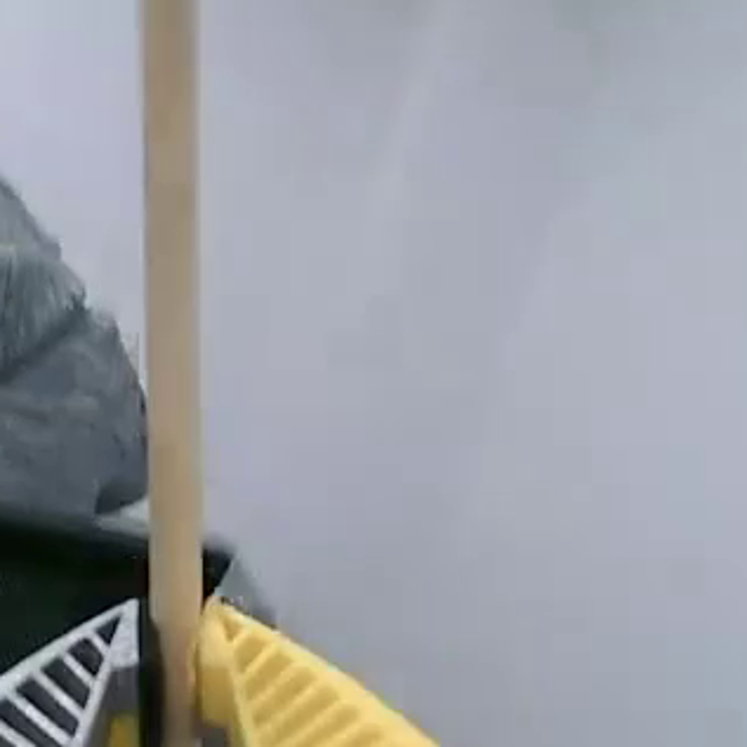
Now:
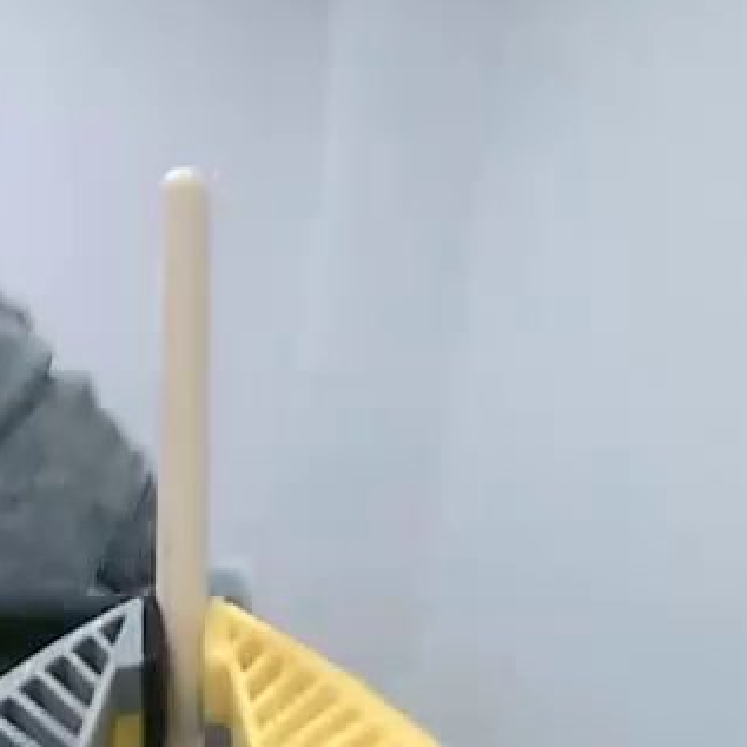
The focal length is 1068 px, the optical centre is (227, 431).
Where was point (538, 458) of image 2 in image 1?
[564, 457]
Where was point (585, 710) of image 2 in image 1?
[571, 713]
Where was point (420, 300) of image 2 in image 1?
[468, 282]
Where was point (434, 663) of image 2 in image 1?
[425, 645]
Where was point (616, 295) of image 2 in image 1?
[671, 304]
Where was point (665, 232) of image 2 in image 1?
[734, 247]
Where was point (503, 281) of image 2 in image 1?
[556, 274]
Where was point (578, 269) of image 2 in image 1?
[636, 273]
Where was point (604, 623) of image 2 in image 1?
[605, 630]
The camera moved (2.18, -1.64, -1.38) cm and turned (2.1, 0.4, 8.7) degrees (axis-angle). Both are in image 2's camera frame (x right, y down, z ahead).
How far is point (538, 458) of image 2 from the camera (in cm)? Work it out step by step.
Match in image 1: (564, 457)
Lens distortion: small
Corrected for the turn = (564, 457) rotated by (-2.1, -0.4, -8.7) degrees = (559, 445)
Shift in x = 559 − 538 = 21 px
Pixels from centre = 559 − 227 = 332 px
Depth = (focal length × move right − pixels from centre × move ahead) / shift = (1068 × 2.18 − 332 × (-1.38)) / 21 = (2328.24 − (-458.16)) / 21 = 2786.4 / 21 = 132.7 cm
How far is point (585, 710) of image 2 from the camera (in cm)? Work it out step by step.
Match in image 1: (571, 713)
Lens distortion: small
Corrected for the turn = (571, 713) rotated by (-2.1, -0.4, -8.7) degrees = (608, 699)
Shift in x = 608 − 585 = 23 px
Pixels from centre = 608 − 227 = 381 px
Depth = (focal length × move right − pixels from centre × move ahead) / shift = (1068 × 2.18 − 381 × (-1.38)) / 23 = (2328.24 − (-525.78)) / 23 = 2854.02 / 23 = 124.1 cm
